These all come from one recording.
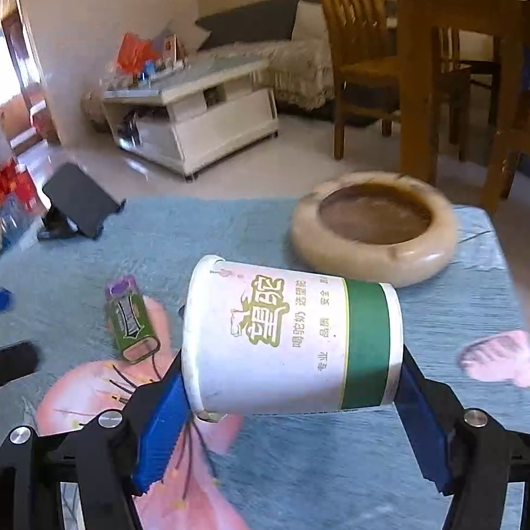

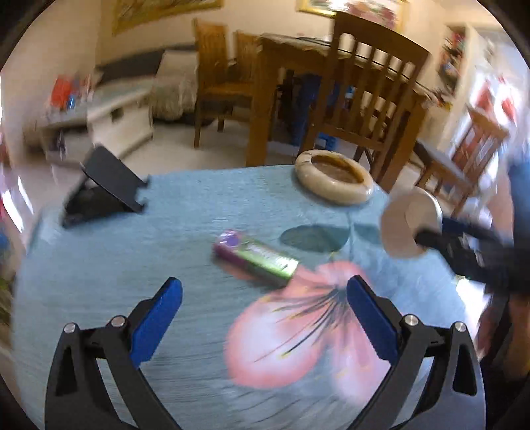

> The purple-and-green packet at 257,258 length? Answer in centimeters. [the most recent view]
8.0 cm
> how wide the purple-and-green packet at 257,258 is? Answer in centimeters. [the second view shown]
3.1 cm
